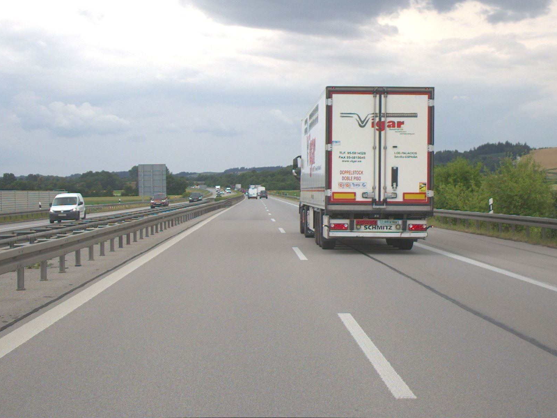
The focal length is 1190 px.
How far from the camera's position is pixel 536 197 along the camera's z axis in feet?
158

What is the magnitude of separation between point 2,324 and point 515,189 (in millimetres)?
37593

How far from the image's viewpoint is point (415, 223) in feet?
91.0

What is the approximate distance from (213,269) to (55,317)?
8.78 meters

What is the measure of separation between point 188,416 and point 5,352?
3548mm

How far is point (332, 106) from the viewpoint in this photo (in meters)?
30.7

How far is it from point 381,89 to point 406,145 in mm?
2426

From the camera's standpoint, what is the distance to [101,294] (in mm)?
17102

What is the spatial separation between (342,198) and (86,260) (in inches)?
236

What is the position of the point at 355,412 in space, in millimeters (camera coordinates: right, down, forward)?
(528, 1390, 8214)

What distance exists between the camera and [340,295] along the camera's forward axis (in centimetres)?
1716

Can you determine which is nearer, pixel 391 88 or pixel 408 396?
pixel 408 396

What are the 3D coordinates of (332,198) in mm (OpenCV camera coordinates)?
(1357, -252, 29809)

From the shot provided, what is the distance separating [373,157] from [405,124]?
105 centimetres

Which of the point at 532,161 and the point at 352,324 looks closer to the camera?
the point at 352,324

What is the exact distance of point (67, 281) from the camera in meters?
19.6

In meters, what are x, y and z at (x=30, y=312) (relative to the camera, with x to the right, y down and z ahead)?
(-3.03, 1.26, 14.53)

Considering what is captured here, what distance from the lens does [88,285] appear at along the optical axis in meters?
18.6

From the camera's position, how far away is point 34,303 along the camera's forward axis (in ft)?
51.8

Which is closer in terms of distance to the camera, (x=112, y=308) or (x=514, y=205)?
(x=112, y=308)

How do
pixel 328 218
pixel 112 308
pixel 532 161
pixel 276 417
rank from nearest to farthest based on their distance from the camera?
pixel 276 417, pixel 112 308, pixel 328 218, pixel 532 161

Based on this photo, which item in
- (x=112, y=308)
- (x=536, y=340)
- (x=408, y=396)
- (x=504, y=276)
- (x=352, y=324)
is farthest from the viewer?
(x=504, y=276)

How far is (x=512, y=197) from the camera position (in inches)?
1927
